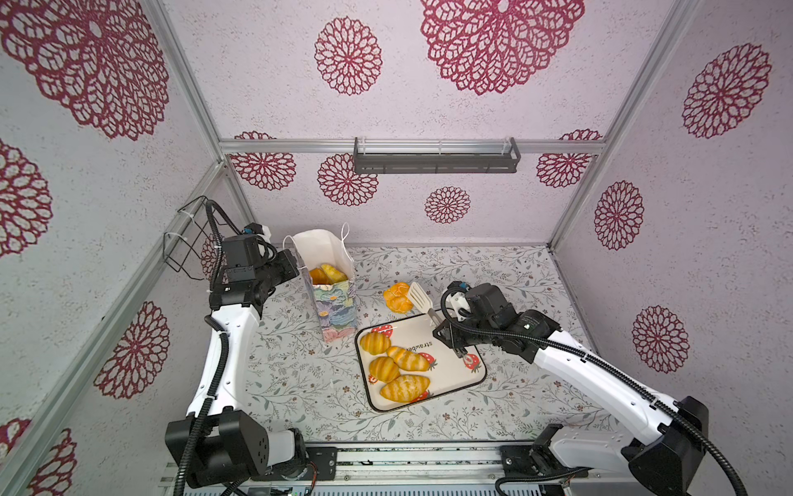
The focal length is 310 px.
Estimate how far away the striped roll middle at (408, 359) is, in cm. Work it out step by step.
Opposite edges: (386, 351), (429, 367)
Actual size ≈ 13.6 cm
Size in pixels = √((429 − 386)² + (367 − 351)²) = 46 px
Distance from the camera = focal length × actual size ÷ size in pixels = 310 × 13.6 ÷ 46 = 91.7 cm
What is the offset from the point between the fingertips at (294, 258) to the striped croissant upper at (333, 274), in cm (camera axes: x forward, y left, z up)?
15.9, -6.7, -3.9
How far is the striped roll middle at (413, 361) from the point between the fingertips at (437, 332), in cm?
17.6
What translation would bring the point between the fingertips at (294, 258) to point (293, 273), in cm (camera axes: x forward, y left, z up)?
-9.8, -2.8, -3.8
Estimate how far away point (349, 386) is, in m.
0.888
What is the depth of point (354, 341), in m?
0.964
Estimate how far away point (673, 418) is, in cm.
40.3
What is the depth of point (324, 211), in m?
1.157
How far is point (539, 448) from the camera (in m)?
0.667
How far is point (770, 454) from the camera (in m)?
0.562
